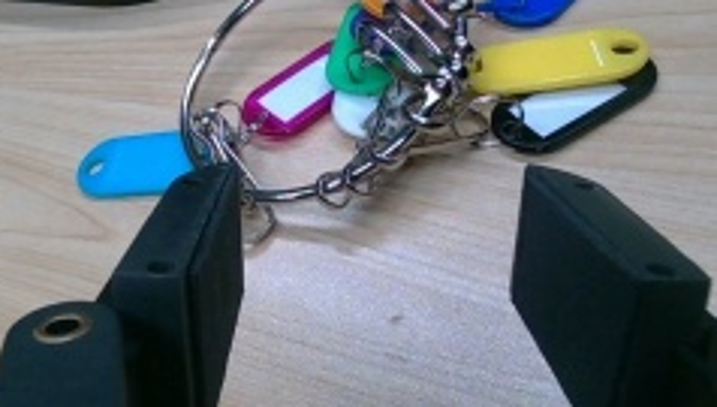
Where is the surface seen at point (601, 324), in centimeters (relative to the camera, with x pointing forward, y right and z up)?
(8.1, 2.9, -1.5)

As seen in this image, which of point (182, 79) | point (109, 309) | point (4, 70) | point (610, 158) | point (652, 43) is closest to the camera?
point (109, 309)

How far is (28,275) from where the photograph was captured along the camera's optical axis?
0.175m

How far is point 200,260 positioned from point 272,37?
0.156 metres

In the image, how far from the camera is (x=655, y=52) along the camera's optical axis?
182mm

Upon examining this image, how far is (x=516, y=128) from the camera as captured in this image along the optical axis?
0.169 m

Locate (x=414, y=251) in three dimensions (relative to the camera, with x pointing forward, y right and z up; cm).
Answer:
(15.7, 1.3, -1.1)

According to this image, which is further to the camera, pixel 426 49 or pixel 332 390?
pixel 426 49

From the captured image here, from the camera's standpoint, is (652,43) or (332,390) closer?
(332,390)

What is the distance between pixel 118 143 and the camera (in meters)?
0.196

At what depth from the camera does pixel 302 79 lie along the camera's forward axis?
194 millimetres

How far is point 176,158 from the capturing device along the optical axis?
0.610 ft

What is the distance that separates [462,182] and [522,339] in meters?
0.045

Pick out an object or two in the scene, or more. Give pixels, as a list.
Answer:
- key ring [399, 58]

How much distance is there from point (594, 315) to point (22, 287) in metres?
0.151

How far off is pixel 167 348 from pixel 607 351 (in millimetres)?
51

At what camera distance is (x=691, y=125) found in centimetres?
16.5

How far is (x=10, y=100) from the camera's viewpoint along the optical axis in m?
0.227
